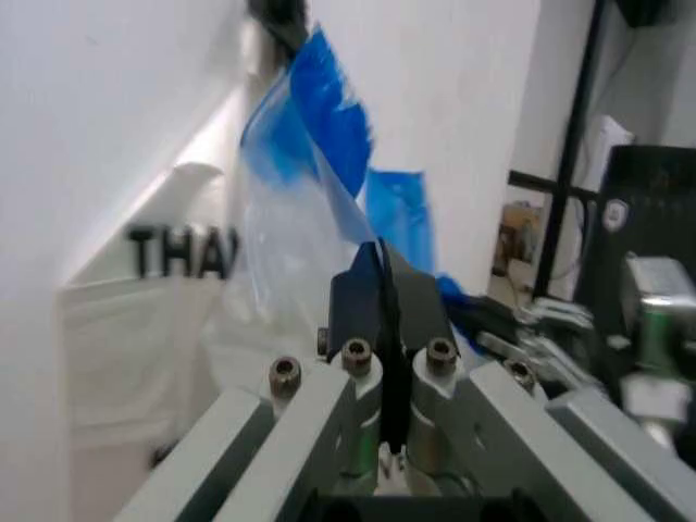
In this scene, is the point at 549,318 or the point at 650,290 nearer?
the point at 650,290

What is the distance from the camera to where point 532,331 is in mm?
278

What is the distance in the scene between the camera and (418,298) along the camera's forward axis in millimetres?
108

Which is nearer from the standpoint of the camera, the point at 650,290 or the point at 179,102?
the point at 650,290

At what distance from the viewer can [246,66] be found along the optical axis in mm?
302

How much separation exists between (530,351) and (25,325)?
14.40 inches

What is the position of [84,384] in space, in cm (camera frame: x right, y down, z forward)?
(-20.2, 6.9, 26.7)

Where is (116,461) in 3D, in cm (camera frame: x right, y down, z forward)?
(-18.9, 12.2, 28.6)

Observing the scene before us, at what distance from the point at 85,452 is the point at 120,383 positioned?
4.9 cm

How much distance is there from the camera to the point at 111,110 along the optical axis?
9.95 inches

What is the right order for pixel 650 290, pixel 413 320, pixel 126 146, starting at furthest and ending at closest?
pixel 126 146
pixel 650 290
pixel 413 320

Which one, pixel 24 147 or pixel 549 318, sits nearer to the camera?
pixel 24 147

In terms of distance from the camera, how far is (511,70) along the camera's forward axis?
1.946 ft

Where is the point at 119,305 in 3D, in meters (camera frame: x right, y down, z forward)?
(-0.176, 0.024, 0.269)

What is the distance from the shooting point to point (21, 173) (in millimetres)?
228

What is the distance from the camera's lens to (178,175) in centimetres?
27.7

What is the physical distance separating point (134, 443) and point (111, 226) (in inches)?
5.32

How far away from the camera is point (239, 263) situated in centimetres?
29.9

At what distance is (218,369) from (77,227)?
132 mm

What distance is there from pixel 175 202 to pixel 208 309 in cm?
7.0

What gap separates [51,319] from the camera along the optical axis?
9.97 inches

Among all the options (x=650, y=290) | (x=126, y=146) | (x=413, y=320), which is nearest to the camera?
(x=413, y=320)

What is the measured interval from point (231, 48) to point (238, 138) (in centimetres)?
5.8
